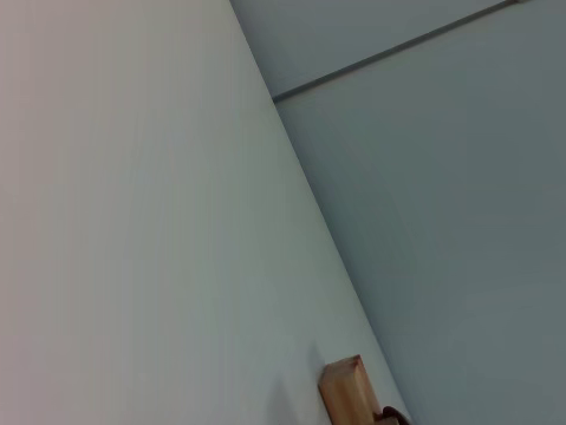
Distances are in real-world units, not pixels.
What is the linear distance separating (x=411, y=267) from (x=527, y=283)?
82 millimetres

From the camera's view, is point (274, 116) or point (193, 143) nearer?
point (193, 143)

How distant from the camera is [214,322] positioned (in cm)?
18.3

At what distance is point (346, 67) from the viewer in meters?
0.46

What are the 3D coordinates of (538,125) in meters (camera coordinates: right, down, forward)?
(0.164, -0.056, 0.463)

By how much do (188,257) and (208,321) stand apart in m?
0.02

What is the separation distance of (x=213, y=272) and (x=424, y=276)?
0.33 metres

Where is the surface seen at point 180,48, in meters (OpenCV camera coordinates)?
(-0.037, -0.059, 0.266)

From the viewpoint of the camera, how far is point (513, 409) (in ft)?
1.76

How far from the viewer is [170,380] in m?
0.14

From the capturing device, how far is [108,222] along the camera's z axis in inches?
5.74

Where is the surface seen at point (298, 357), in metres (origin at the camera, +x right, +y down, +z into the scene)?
(0.006, 0.052, 0.258)

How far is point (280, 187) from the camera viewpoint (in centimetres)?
37.0

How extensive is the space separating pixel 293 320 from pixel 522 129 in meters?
0.26

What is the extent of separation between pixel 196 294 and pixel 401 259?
34.2cm

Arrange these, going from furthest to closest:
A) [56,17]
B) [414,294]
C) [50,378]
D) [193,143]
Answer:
[414,294], [193,143], [56,17], [50,378]

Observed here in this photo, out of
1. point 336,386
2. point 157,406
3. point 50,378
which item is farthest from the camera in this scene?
point 336,386

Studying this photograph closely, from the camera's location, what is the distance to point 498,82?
1.494 ft

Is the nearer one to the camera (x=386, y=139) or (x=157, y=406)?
(x=157, y=406)

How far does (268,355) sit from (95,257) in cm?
9.8

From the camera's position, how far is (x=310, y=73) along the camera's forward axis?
46.1cm

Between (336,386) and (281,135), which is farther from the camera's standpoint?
(281,135)

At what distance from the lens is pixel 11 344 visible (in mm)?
100
